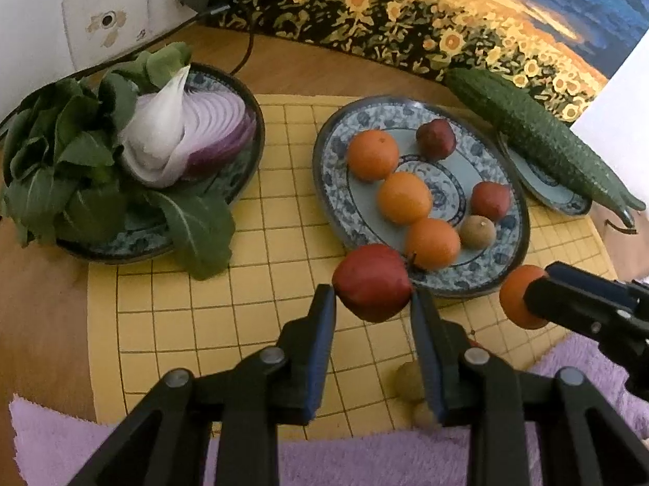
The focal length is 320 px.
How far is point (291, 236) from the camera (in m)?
0.188
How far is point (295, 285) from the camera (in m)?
0.173
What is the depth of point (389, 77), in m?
0.322
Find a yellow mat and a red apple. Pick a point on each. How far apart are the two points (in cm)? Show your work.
Yellow mat: pixel (186, 326), depth: about 14.0 cm
Red apple: pixel (373, 282), depth: about 11.3 cm
Gap across the image: about 10.4 cm
Depth gap = 14.0 - 11.3 = 2.7 cm
Total distance = sqrt(gap across the image^2 + depth gap^2) = sqrt(10.4^2 + 2.7^2) = 10.7 cm
